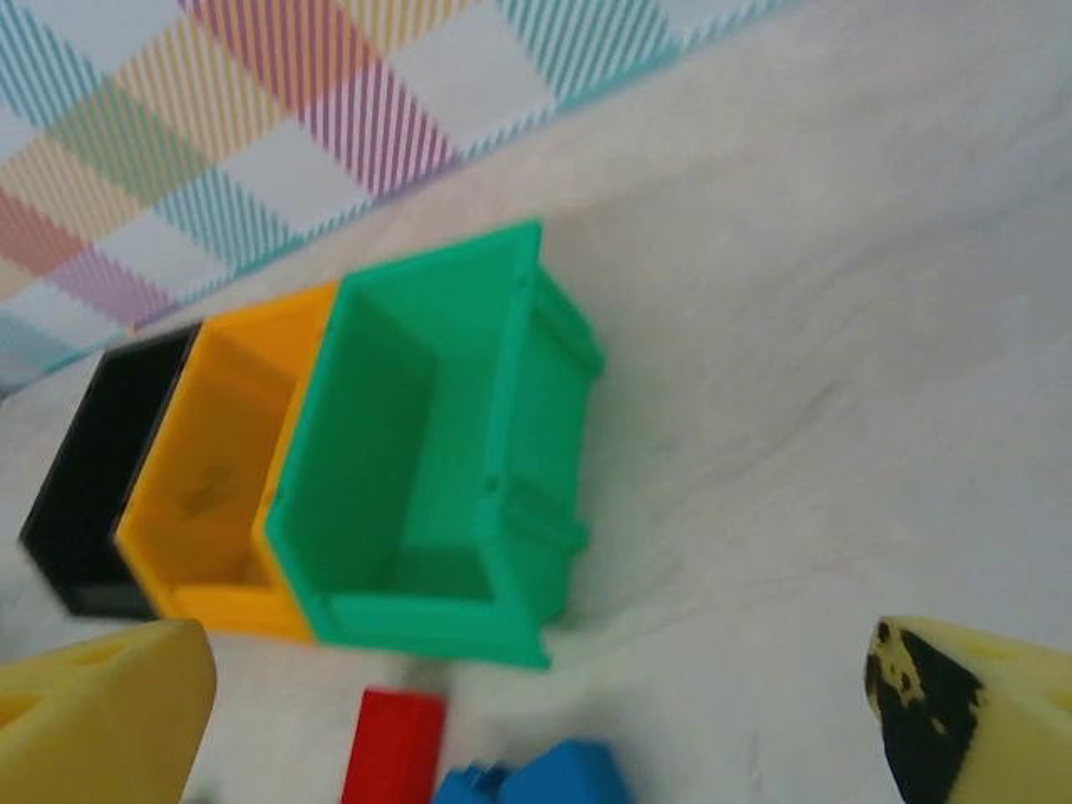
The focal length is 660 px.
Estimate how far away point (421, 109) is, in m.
0.472
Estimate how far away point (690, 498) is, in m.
0.278
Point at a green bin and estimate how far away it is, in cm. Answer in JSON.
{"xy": [426, 535], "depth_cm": 33.9}
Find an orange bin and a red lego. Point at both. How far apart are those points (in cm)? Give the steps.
Orange bin: pixel (195, 548), depth ≈ 37.4 cm
Red lego: pixel (399, 724), depth ≈ 27.7 cm
Difference across the image ≈ 14.6 cm
Depth difference = 37.4 − 27.7 = 9.7 cm
Total distance = √(difference across the image² + depth difference²) = √(14.6² + 9.7²) = 17.5 cm
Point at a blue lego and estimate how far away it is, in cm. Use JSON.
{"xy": [578, 771], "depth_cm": 22.3}
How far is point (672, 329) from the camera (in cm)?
32.1
